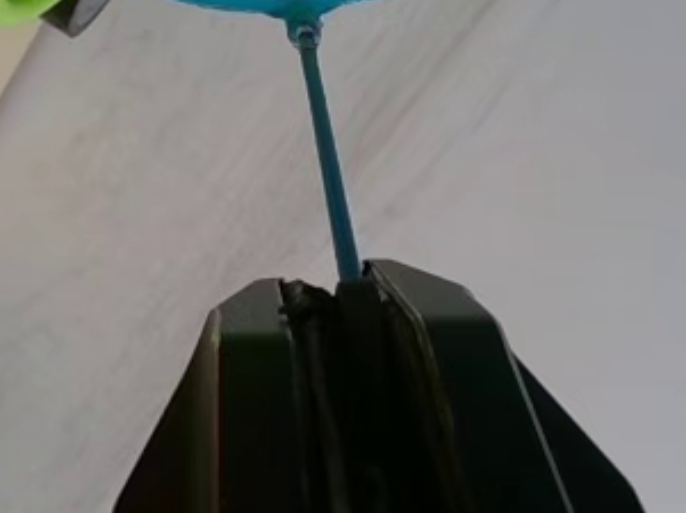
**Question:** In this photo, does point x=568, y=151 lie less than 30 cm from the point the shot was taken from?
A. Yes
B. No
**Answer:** B

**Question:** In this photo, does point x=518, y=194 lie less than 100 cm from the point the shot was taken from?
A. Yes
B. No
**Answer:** A

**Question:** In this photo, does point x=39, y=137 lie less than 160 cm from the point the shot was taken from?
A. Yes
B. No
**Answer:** A

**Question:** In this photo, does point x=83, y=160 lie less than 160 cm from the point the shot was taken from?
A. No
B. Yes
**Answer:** B

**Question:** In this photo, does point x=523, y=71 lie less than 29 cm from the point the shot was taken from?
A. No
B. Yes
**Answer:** A

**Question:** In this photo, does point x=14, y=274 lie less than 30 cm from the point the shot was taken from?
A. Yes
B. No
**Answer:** B

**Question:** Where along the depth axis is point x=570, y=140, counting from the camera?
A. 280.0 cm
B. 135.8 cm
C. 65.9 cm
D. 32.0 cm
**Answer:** C

